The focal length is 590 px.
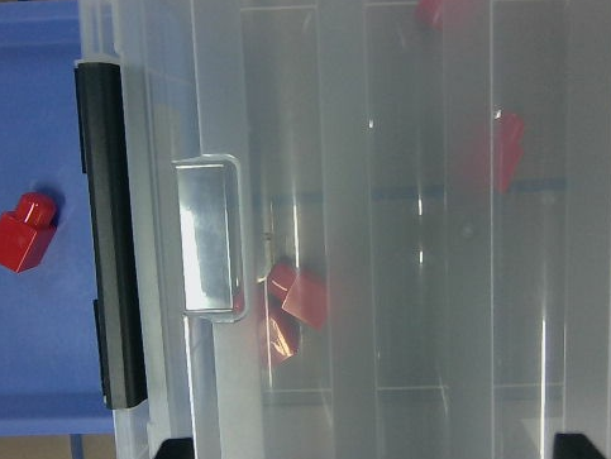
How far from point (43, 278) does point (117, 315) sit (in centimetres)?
22.0

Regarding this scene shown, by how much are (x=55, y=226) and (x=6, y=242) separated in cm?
3.8

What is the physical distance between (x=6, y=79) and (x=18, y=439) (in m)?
0.294

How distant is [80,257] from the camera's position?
1.553 feet

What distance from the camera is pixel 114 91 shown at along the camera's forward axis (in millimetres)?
283

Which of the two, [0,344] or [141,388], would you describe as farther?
[0,344]

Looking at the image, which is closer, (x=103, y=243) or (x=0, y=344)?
(x=103, y=243)

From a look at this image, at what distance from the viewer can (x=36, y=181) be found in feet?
1.536

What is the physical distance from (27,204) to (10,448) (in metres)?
0.212

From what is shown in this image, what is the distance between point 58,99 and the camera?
0.459 m

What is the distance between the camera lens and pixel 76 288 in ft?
1.564

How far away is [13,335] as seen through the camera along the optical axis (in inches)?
19.07

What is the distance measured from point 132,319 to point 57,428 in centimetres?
23.7

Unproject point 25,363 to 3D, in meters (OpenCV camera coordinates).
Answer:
(-0.229, 0.110, 0.487)

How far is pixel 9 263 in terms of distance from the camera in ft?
1.456

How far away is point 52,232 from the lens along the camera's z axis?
18.38 inches

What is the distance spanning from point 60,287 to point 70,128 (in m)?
0.127

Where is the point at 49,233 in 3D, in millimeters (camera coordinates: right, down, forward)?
(-199, 3, 464)

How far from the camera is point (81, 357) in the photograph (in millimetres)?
483

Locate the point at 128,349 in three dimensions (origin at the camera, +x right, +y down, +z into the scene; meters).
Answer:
(-0.088, 0.060, 0.294)
